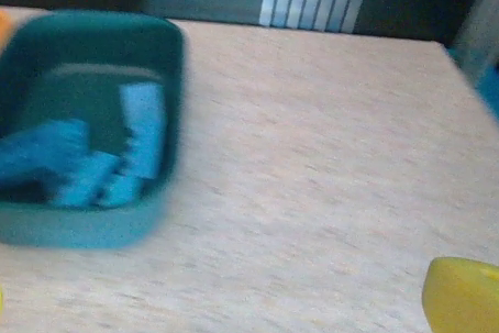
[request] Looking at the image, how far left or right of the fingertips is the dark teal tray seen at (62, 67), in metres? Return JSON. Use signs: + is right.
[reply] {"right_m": -0.153}
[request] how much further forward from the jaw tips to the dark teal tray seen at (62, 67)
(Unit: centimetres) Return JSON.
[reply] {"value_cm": 36.4}
